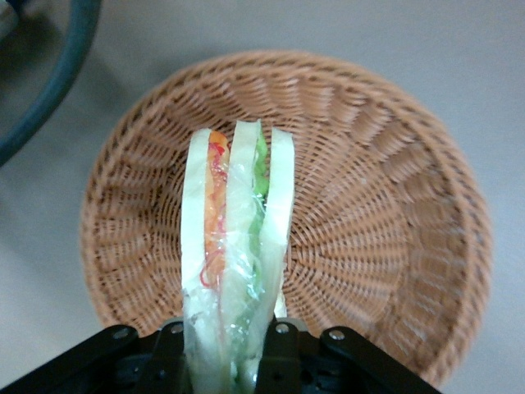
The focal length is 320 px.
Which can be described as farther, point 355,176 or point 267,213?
point 355,176

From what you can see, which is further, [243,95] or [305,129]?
[305,129]

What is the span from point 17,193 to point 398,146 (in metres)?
0.345

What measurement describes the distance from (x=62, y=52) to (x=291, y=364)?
1.023 feet

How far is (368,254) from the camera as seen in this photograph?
0.249 m

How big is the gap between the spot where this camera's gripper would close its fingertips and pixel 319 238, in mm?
108

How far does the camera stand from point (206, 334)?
4.49 inches

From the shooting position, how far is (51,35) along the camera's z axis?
0.270m

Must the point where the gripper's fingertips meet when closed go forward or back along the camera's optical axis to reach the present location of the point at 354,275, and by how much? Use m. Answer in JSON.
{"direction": "forward", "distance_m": 0.091}

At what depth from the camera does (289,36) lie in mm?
244

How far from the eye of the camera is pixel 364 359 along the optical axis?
0.101 metres

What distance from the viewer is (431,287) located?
0.232 m

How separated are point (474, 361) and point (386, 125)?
22.4 centimetres

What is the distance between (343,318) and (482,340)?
12.2cm

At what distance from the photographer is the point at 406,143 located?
20.7cm

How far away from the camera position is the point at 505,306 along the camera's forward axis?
0.260 meters

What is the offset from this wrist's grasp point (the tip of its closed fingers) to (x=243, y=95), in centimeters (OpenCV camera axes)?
(-0.3, -12.7, 5.9)

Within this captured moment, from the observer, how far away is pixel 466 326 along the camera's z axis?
0.209 metres

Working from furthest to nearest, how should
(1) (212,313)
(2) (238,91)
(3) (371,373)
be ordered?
(2) (238,91) → (1) (212,313) → (3) (371,373)

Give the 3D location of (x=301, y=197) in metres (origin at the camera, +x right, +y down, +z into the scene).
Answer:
(0.029, -0.002, 0.250)

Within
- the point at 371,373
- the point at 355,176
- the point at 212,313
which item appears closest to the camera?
the point at 371,373

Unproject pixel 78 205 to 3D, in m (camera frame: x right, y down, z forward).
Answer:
(-0.177, 0.003, 0.300)

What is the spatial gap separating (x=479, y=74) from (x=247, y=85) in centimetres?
16.9

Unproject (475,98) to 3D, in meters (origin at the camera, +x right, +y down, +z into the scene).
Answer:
(0.156, -0.076, 0.234)

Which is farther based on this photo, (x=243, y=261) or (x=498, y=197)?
(x=498, y=197)

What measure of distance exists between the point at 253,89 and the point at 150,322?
0.212 m

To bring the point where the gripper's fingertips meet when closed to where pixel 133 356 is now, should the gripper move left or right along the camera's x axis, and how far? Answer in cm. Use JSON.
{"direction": "left", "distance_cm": 3.1}
